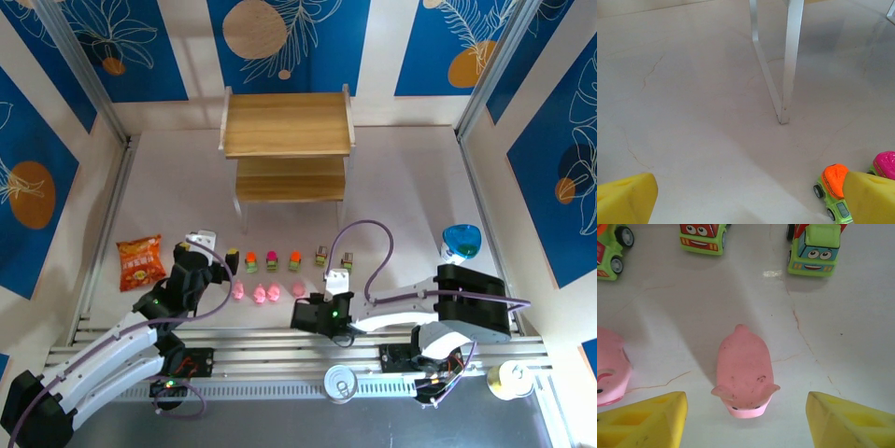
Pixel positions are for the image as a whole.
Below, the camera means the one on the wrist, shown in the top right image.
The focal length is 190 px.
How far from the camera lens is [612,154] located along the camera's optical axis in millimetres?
248

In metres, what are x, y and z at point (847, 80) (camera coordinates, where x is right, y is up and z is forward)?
(0.160, 0.050, 0.292)

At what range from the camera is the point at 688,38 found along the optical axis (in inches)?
15.82

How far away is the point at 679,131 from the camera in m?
0.261

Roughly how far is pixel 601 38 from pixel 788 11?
1.576ft

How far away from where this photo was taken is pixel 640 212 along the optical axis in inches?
3.23

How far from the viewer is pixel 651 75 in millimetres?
338

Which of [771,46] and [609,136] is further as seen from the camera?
[771,46]

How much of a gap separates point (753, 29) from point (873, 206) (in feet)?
1.127

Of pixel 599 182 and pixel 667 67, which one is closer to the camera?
pixel 599 182

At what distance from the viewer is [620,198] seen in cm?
7.0

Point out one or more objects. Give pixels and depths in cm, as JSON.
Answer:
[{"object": "orange-topped car", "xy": [833, 189], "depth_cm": 16.9}]

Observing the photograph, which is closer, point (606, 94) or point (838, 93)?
point (838, 93)

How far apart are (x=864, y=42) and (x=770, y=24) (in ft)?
0.626

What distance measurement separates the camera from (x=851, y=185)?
87 millimetres

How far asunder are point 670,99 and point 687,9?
1.014 feet

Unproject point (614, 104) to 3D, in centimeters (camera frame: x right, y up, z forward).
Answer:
(-21.5, 1.2, 30.3)

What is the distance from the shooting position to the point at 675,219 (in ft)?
0.639
